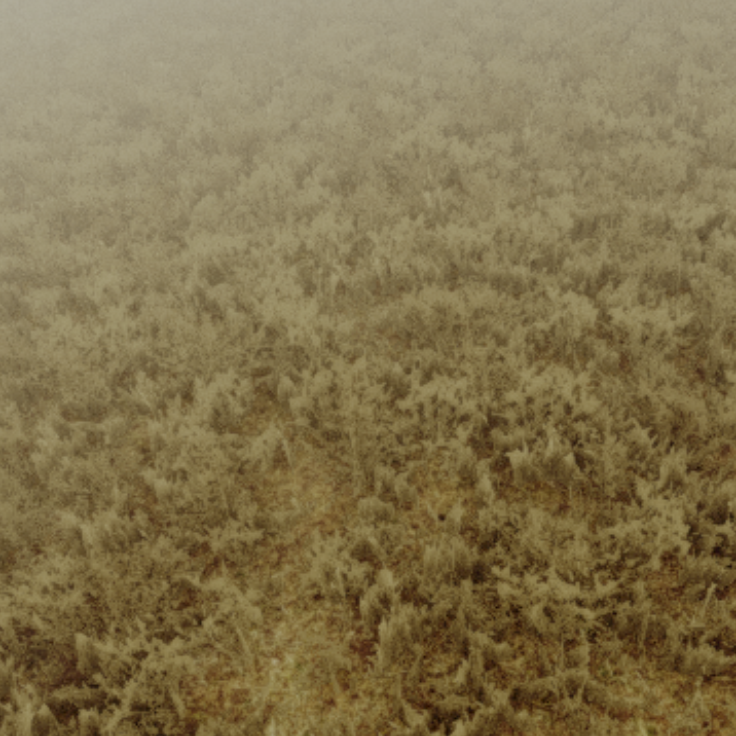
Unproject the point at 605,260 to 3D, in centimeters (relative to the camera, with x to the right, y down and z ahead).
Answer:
(222, -100, 608)

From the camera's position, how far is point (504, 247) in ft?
21.1

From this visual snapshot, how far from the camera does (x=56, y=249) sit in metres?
6.94

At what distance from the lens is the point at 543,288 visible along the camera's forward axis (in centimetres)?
574

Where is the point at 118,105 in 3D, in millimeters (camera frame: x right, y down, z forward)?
(-3748, -3942, 9949)

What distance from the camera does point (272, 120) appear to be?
8.46m

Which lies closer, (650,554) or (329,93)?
(650,554)

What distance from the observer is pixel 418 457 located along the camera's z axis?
4899mm

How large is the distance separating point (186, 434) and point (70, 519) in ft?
3.01

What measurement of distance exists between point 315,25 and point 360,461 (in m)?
10.5

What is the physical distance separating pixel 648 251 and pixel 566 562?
3532 mm

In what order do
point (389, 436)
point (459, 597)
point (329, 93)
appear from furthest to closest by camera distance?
1. point (329, 93)
2. point (389, 436)
3. point (459, 597)

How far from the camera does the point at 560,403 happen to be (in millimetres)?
4596

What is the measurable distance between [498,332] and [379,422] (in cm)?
147

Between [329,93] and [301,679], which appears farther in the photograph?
[329,93]

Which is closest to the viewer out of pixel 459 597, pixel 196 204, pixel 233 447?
pixel 459 597

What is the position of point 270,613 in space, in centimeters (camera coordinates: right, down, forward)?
(-60, 152, 408)

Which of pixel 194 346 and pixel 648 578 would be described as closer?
pixel 648 578

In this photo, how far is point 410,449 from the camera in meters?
4.47

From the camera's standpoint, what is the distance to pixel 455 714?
3.48 m

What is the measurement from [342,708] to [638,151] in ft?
20.5

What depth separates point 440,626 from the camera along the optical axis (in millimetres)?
3924

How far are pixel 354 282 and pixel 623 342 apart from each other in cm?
251
